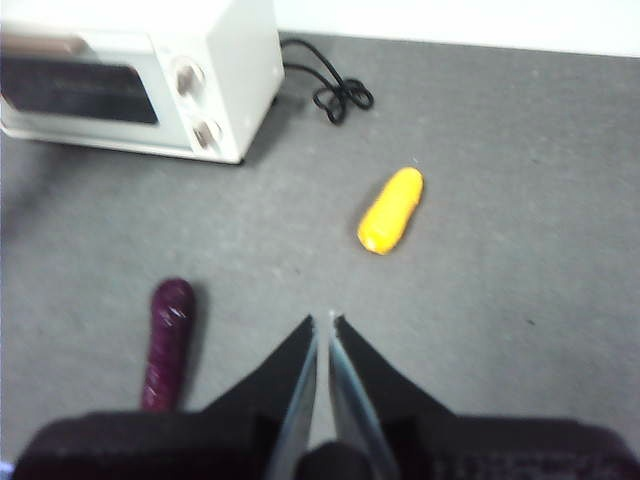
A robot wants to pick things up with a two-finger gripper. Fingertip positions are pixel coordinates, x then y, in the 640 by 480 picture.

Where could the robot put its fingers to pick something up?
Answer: [[364, 203], [423, 231]]

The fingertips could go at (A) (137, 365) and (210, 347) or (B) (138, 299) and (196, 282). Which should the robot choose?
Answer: A

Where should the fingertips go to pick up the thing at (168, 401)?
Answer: [[146, 352], [201, 342]]

